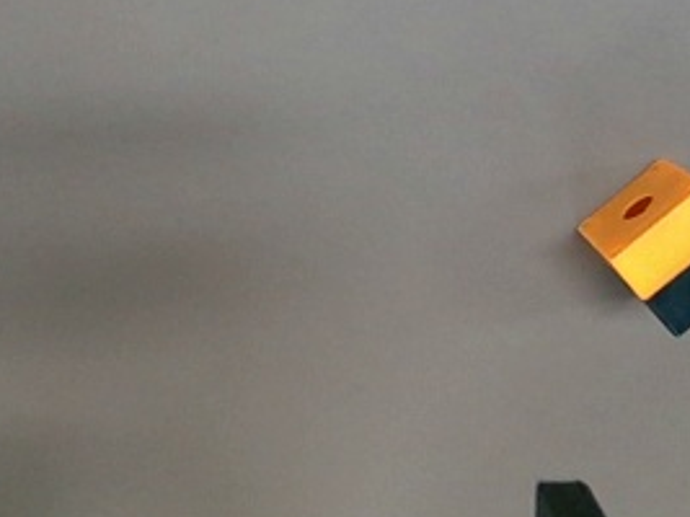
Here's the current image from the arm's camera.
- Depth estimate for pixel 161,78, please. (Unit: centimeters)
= 62.3
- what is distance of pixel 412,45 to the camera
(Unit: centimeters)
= 62.2
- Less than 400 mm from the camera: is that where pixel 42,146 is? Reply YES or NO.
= NO
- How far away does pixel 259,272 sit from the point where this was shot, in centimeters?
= 66.5
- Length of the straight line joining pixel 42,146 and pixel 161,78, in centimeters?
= 8.9
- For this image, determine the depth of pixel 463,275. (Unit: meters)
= 0.671
